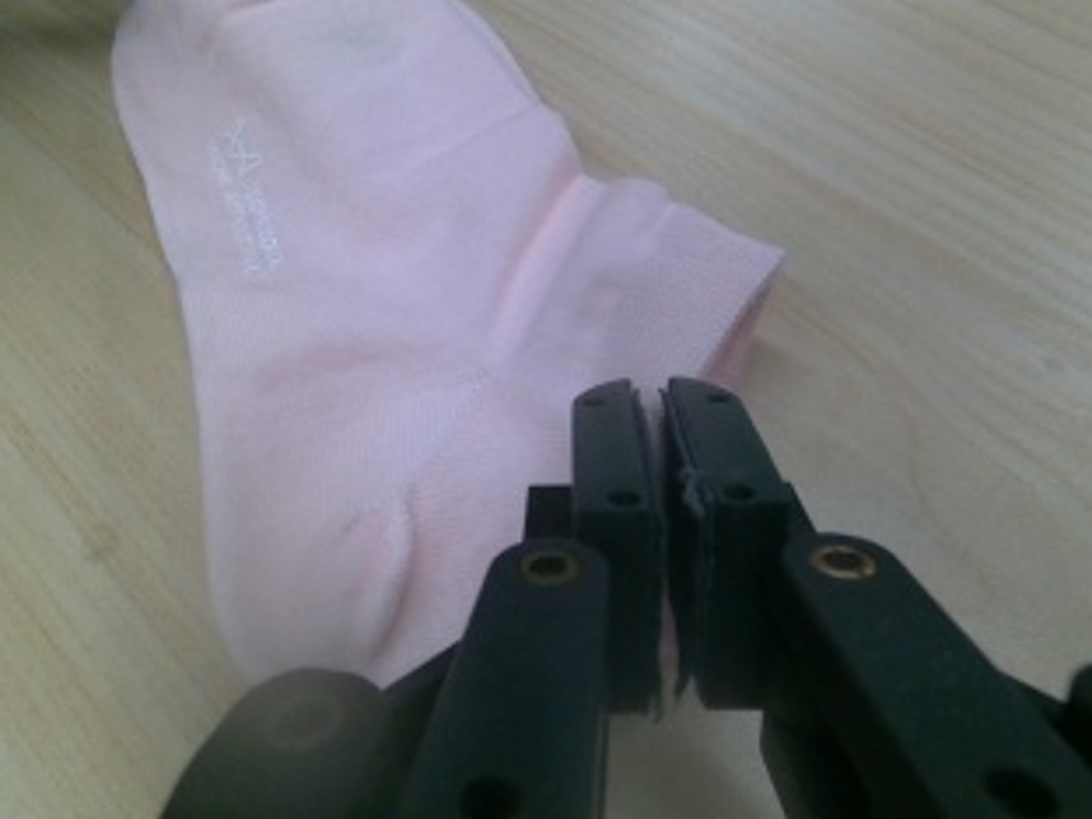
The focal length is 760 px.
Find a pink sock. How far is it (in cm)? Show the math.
Position in the image: (428, 285)
Endpoints: (190, 346), (746, 239)
Size in pixels = √((746 − 190)² + (346 − 239)²) = 566 px
True size ≈ 9.4 cm
Distance = focal length × true size / size in pixels = 760 × 9.4 / 566 = 12.6 cm
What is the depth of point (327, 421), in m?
0.110
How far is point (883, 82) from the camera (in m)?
0.170
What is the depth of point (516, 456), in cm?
10.1
